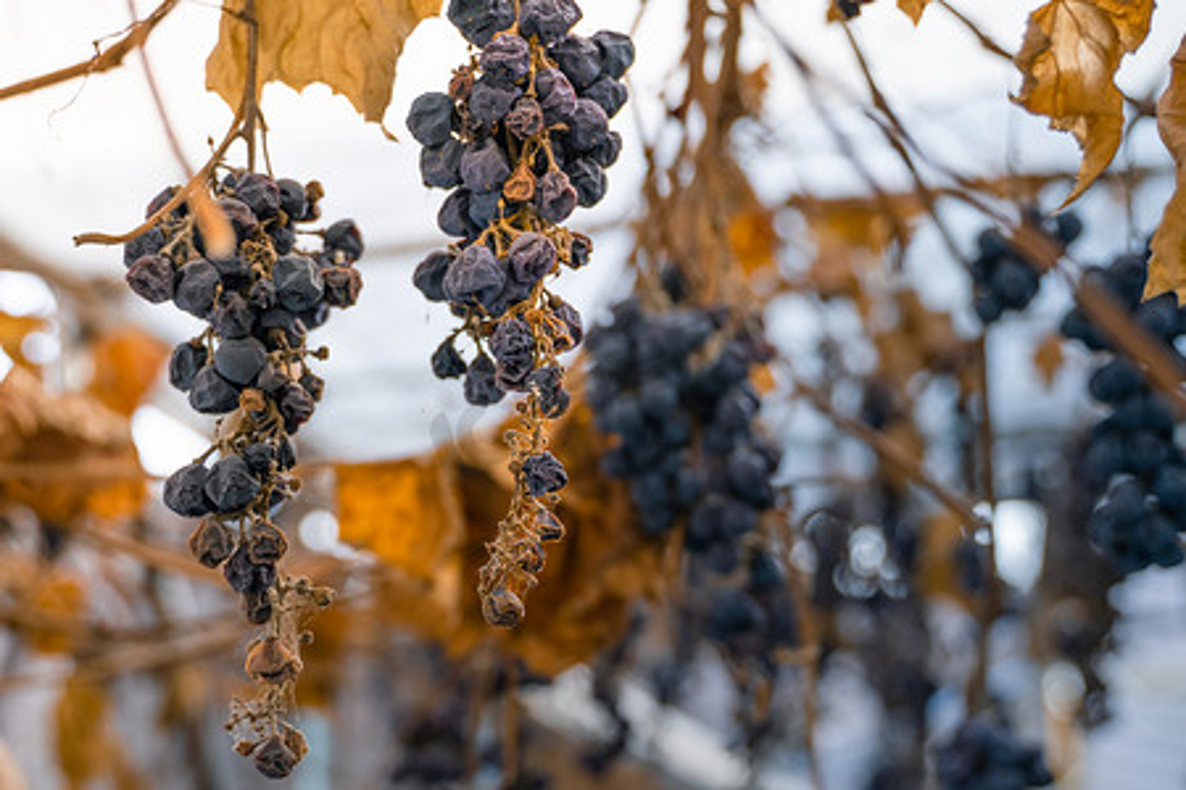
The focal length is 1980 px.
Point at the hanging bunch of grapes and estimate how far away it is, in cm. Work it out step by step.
Location: (251, 409)
Edge pixels: (241, 172), (267, 772)
Span in pixels = √((267 - 241)² + (772 - 172)²) = 601 px
Real span ≈ 20.0 cm
Depth = focal length × real span / span in pixels = 1980 × 20.0 / 601 = 65.9 cm
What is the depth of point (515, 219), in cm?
66.7
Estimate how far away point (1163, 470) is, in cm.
84.9
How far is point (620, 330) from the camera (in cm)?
95.0
